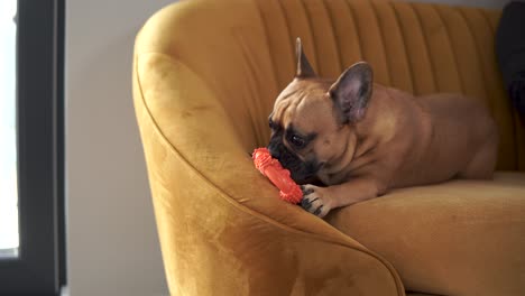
In this photo, of the red chew toy near x=277, y=175 and the french bulldog near x=374, y=137, the more distant one is the french bulldog.
From the lens, the spot at pixel x=478, y=148 is about 1.79 metres away.
The estimated depth of the spot at pixel x=19, y=220 from the camera is 1.94 metres.
The spot at pixel x=457, y=136 lies at roughly 1.75 metres from the camera.
The camera is separated from the spot at pixel x=134, y=3 by 1.90 metres.
